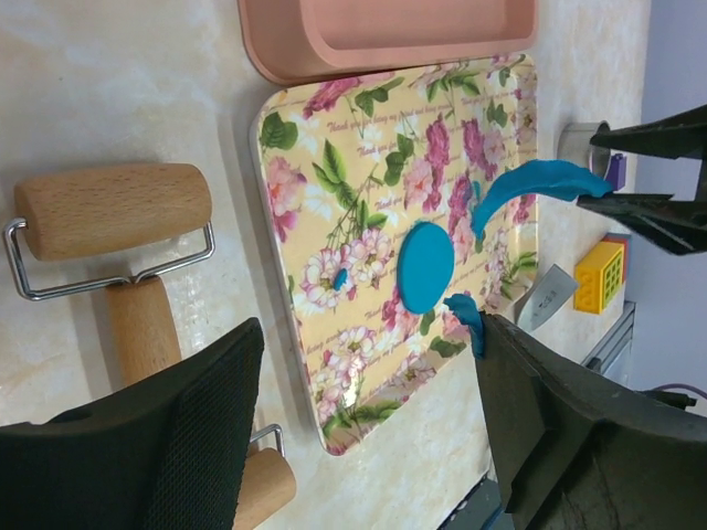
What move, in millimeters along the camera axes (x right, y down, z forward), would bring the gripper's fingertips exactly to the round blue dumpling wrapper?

(37, -27, 189)

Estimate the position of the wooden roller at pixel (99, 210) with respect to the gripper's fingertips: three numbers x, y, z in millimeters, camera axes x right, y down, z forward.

(-92, -38, 10)

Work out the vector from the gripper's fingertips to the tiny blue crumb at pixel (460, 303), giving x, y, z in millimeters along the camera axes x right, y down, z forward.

(26, -8, -1)

